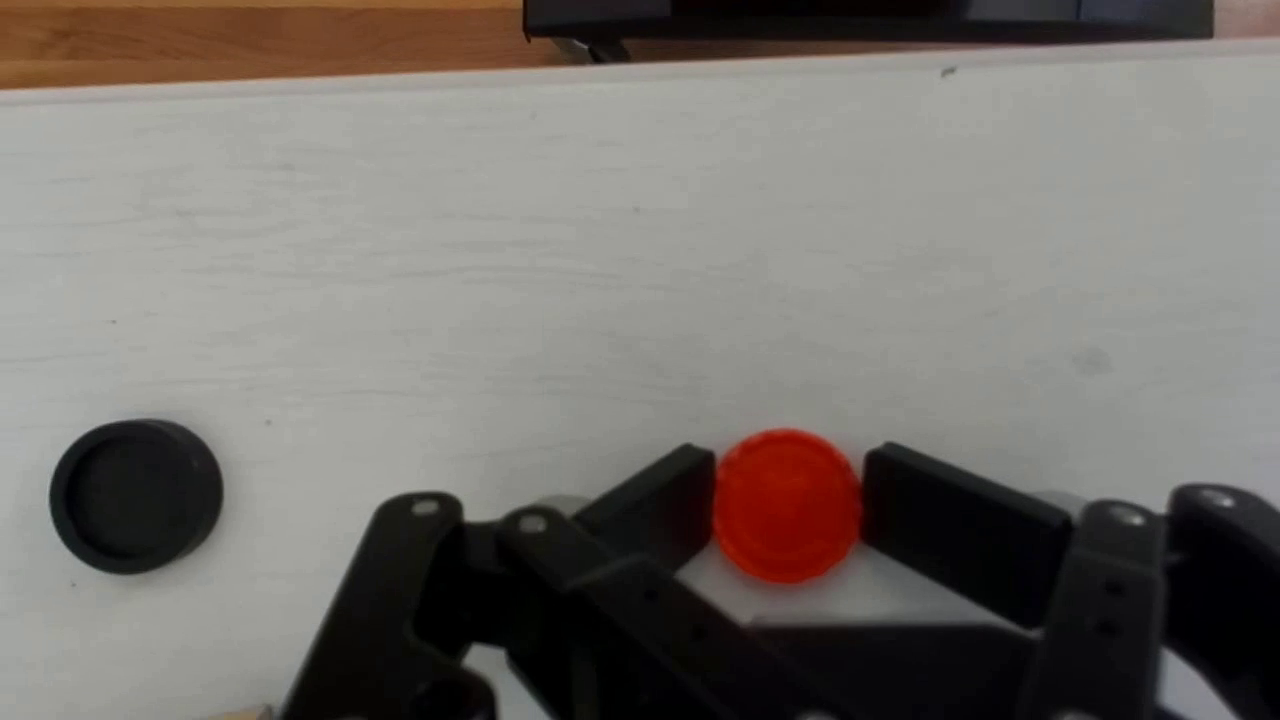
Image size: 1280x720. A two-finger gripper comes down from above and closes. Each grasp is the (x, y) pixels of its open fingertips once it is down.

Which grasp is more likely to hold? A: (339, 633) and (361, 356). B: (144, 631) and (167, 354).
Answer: B

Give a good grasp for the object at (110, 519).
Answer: [[117, 368], [168, 618]]

